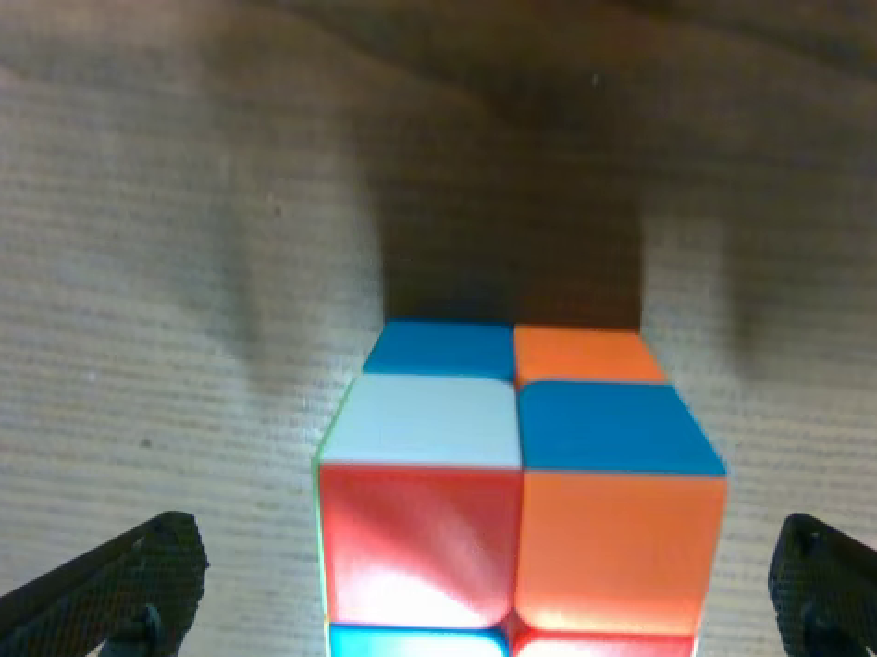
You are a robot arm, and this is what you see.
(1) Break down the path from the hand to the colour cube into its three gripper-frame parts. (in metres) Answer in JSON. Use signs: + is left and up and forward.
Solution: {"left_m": -0.007, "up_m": 0.026, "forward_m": -0.014}
